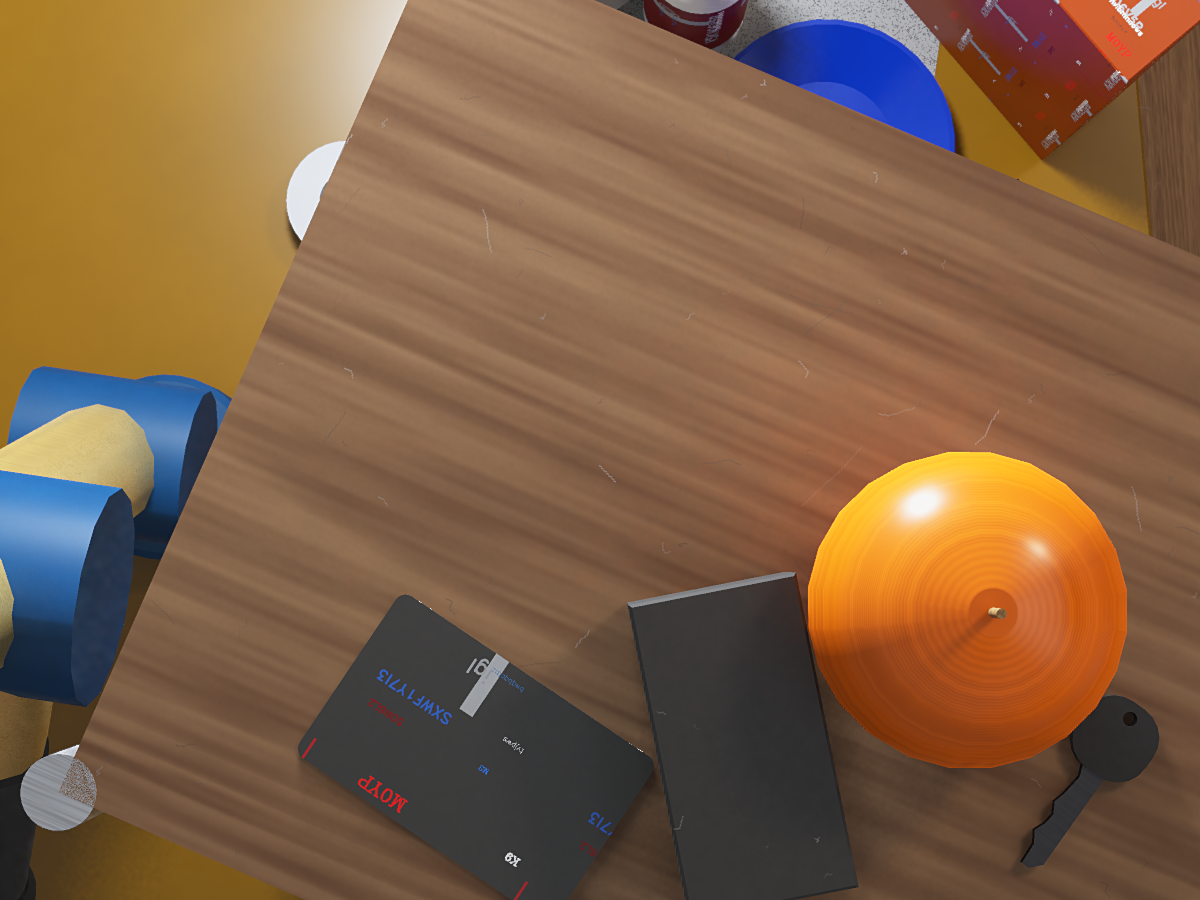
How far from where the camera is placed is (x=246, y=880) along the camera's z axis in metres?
1.196

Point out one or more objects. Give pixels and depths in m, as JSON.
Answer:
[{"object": "key", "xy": [1098, 762], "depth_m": 0.569}]

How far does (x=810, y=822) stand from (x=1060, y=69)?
0.649m

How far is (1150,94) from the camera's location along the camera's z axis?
6.860ft

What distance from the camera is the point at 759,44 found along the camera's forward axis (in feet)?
3.934

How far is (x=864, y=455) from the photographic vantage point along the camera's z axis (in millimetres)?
577

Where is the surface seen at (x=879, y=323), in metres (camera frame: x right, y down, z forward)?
(0.079, -0.036, 0.579)

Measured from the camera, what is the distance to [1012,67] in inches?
45.03

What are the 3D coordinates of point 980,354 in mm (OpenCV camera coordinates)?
(107, -27, 579)

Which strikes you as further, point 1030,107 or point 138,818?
point 1030,107

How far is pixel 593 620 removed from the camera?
1.886 feet

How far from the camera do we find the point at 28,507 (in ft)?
2.400

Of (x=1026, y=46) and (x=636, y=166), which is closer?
(x=636, y=166)

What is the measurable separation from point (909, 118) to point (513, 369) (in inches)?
26.94

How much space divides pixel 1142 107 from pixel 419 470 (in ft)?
5.467

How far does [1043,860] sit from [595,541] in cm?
15.2

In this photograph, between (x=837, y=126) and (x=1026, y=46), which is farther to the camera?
(x=1026, y=46)

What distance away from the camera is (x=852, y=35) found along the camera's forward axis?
1.202 meters
